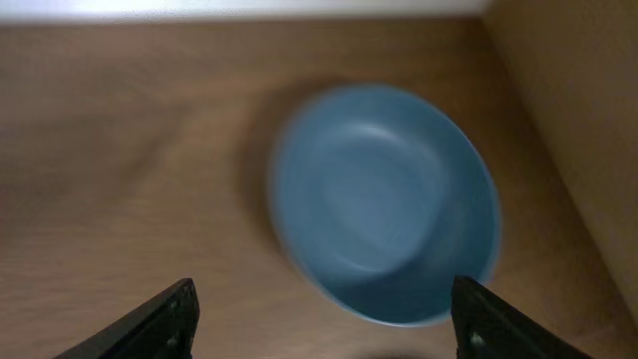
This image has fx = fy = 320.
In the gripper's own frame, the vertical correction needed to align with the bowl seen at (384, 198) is 0.075 m down.
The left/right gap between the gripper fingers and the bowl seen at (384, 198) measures 0.064 m to the right.
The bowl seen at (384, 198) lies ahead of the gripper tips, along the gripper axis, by 0.202 m.
